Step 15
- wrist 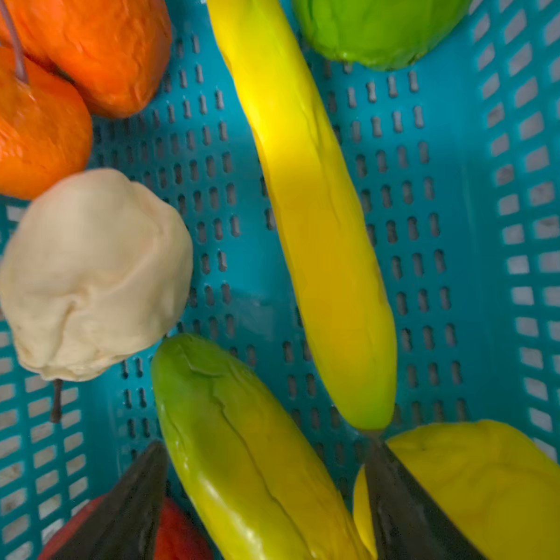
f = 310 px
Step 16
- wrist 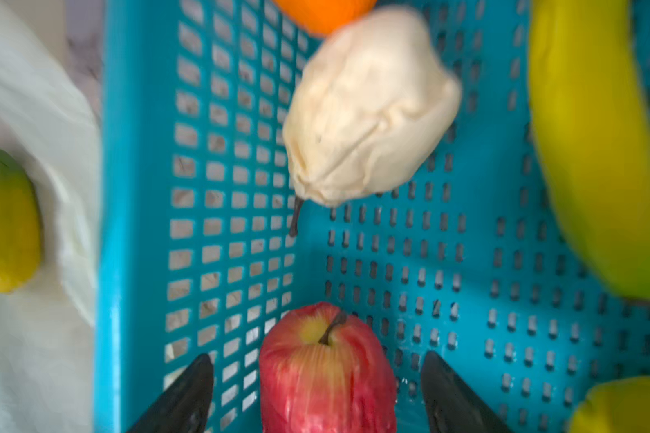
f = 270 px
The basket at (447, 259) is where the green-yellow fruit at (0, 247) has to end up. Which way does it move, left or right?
Right
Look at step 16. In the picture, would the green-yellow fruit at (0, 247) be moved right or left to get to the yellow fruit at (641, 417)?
Right
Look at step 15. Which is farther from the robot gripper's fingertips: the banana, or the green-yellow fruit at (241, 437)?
The banana
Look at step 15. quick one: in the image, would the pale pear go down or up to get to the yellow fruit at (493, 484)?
Down
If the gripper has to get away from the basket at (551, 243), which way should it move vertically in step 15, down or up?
Down
